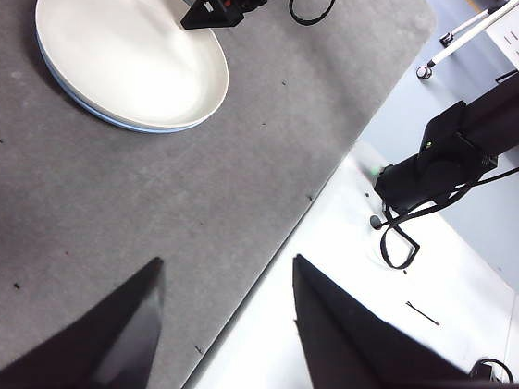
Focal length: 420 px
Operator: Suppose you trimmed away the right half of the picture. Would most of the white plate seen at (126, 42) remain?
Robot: Yes
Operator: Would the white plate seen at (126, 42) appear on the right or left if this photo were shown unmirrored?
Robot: Left
